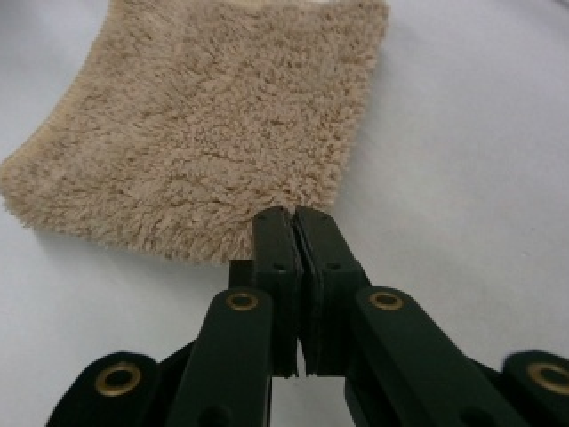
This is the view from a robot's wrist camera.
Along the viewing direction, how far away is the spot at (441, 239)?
5.5 in
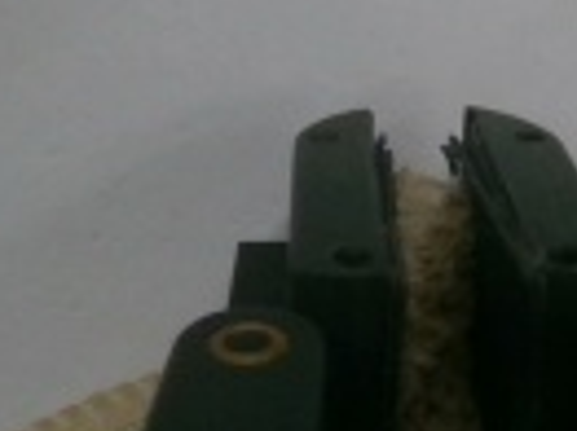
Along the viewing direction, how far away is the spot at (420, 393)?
3.5 in
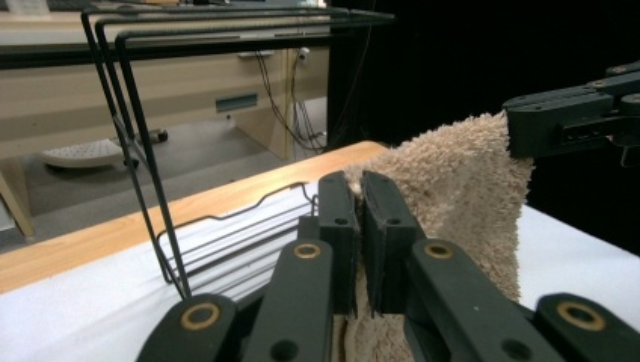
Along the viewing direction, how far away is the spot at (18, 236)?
47.2 in
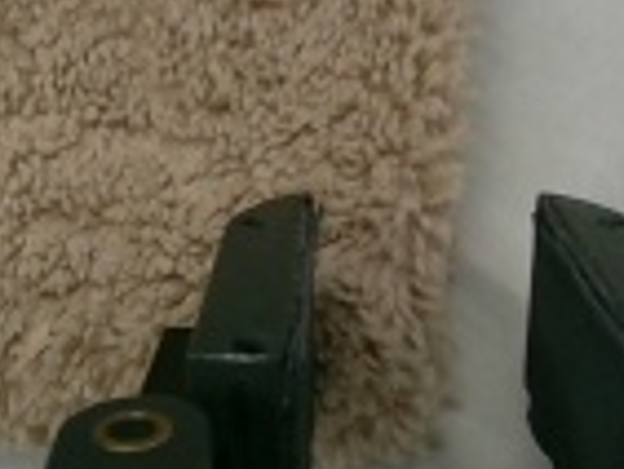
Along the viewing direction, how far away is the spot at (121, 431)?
2.8 in
